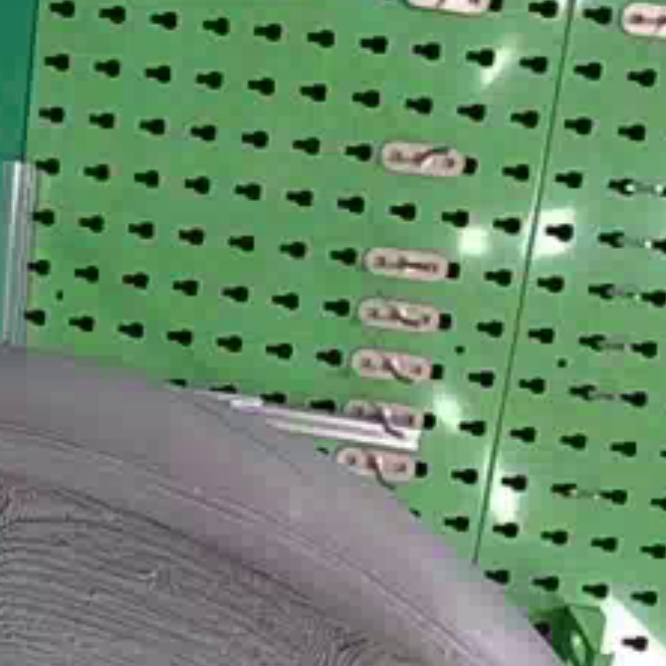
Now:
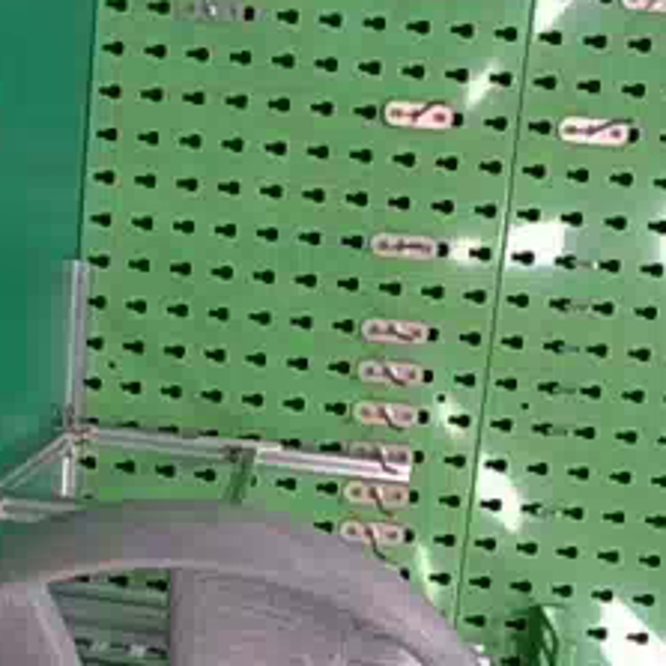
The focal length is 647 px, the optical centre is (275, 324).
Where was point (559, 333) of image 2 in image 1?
[606, 277]
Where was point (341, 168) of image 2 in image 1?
[349, 61]
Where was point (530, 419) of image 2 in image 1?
[567, 380]
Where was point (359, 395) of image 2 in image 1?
[360, 342]
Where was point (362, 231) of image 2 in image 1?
[372, 140]
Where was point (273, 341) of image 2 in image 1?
[257, 274]
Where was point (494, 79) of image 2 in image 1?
out of view
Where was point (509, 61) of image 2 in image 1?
out of view
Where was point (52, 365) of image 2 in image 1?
out of view
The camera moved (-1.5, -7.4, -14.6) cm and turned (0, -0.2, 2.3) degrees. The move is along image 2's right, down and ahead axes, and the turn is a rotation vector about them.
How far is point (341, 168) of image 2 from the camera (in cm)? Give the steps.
Same point in image 1: (349, 61)
Lens distortion: small
Without the rotation = (349, 61) rotated by (0, 0.2, -2.3) degrees = (341, 58)
Disparity in y = 58 - 168 = -110 px
Pixels from centre = 58 - 324 = -266 px
Depth = (focal length * move down - pixels from centre * move ahead) / disparity = (647 * (-7.4) - (-266) * (-14.6)) / (-110) = (-4787.8 - 3883.6) / (-110) = -8671.4 / (-110) = 78.8 cm
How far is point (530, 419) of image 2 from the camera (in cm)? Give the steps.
Same point in image 1: (567, 380)
Lens distortion: small
Without the rotation = (567, 380) rotated by (0, 0.2, -2.3) degrees = (572, 368)
Disparity in y = 368 - 419 = -51 px
Pixels from centre = 368 - 324 = 44 px
Depth = (focal length * move down - pixels from centre * move ahead) / disparity = (647 * (-7.4) - 44 * (-14.6)) / (-51) = (-4787.8 - (-642.4)) / (-51) = -4145.4 / (-51) = 81.3 cm
